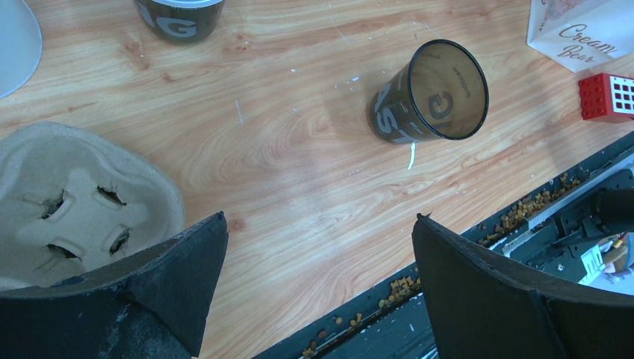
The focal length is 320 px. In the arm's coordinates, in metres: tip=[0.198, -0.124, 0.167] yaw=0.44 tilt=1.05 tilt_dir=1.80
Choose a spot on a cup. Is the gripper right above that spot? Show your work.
Cup: at (430, 105)
Going straight down, the gripper lands at: (259, 221)
Offset right in the picture ~ 0.175 m
Offset up in the picture ~ 0.127 m
Picture right, in the arm's axes = (cos(yaw), sin(yaw)) = (cos(0.44), sin(0.44)) = (0.905, 0.426)
Picture up, in the arm's axes = (-sin(yaw), cos(yaw)) = (-0.426, 0.905)
Move = offset right * picture right + offset up * picture up = 0.175 * (0.905, 0.426) + 0.127 * (-0.426, 0.905) = (0.104, 0.189) m
New position = tip + move = (0.198, -0.124) + (0.104, 0.189) = (0.302, 0.065) m
Distance to move = sqrt(0.104**2 + 0.189**2) = 0.216 m
Lined up (within 0.02 m)? 0.216 >= 0.02, so no
